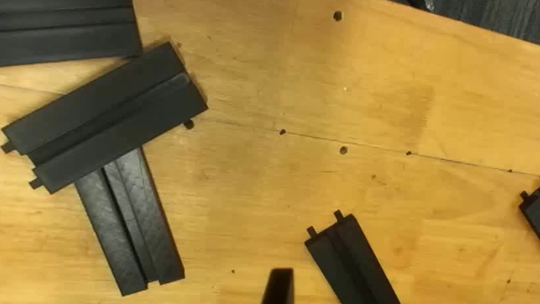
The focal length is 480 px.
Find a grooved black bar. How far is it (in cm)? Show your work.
Pixel: (6, 48)
Endpoints: (30, 30), (32, 62)
Size in pixels = sqrt((32 - 30)^2 + (62 - 30)^2) = 32 px
True size: about 2.4 cm
Distance = focal length * true size / size in pixels = 480 * 2.4 / 32 = 36.0 cm
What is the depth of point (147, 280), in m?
0.487
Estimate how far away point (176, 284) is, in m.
0.514
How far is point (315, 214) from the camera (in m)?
0.531
